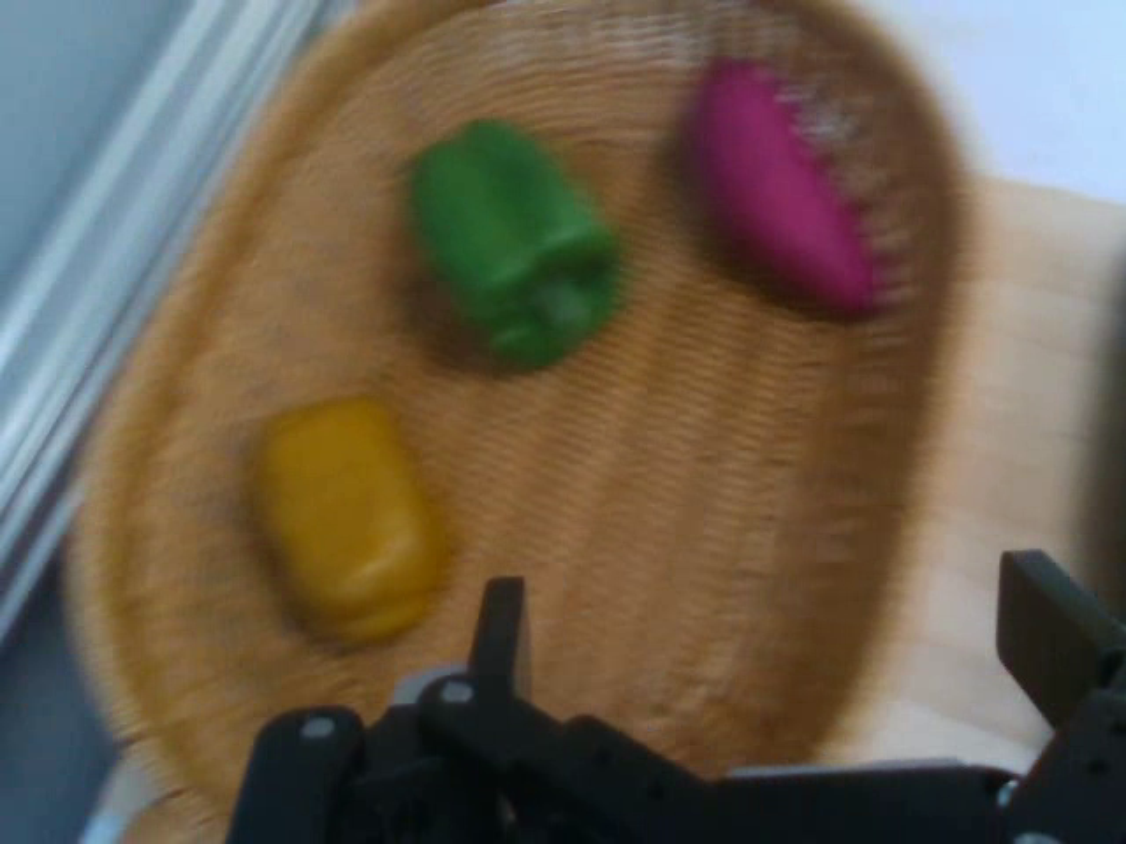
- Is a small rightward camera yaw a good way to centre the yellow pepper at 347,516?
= no
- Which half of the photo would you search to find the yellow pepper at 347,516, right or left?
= left
